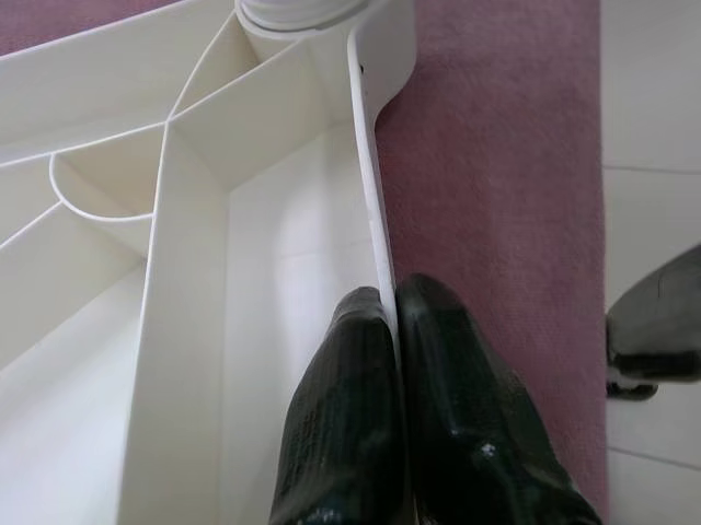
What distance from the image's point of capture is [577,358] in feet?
0.413

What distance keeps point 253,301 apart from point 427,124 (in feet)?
0.311

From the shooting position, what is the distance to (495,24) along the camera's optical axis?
0.189 m

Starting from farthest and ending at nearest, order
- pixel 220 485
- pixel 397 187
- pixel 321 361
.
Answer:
pixel 397 187
pixel 220 485
pixel 321 361

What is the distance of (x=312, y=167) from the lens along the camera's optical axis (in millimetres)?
171

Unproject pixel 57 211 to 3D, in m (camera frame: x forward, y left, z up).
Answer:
(0.148, 0.099, 0.017)

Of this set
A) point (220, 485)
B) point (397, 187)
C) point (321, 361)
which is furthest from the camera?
point (397, 187)

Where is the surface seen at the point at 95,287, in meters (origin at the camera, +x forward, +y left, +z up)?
(0.169, 0.099, -0.010)

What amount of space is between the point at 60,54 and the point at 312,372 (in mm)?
201

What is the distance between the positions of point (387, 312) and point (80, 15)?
1.058 ft

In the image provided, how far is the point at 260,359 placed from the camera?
5.42 inches

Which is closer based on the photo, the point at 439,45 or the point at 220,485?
the point at 220,485

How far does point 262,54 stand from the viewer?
0.532 feet

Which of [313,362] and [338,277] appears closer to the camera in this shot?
[313,362]

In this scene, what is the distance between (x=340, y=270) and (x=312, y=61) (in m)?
0.073

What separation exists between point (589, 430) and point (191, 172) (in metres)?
0.147

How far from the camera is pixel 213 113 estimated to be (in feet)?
0.504

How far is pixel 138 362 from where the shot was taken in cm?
10.5

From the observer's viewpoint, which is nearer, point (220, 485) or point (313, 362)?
point (313, 362)

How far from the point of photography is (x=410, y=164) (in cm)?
16.7

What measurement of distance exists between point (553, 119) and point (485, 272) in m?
0.066

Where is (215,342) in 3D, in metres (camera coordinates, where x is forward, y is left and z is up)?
(0.141, 0.044, -0.026)

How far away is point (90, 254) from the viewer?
16.1cm
